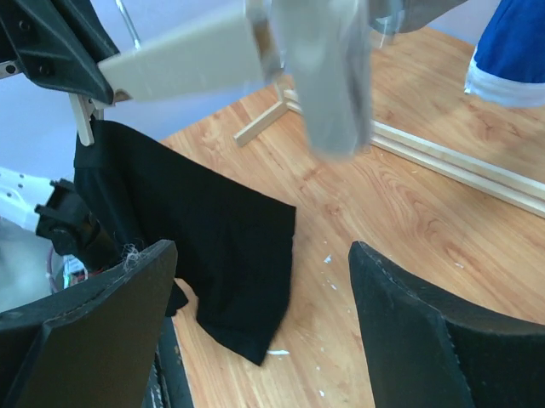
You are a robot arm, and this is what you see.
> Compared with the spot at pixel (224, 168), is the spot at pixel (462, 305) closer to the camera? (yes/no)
Yes
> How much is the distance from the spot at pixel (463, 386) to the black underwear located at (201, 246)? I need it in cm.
34.2 cm
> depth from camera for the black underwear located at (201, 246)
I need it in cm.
38.4 cm
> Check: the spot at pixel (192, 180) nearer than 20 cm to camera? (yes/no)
No
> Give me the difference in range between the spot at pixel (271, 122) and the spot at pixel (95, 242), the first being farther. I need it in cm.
17.7 cm
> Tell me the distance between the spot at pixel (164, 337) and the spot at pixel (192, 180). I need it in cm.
25.3 cm
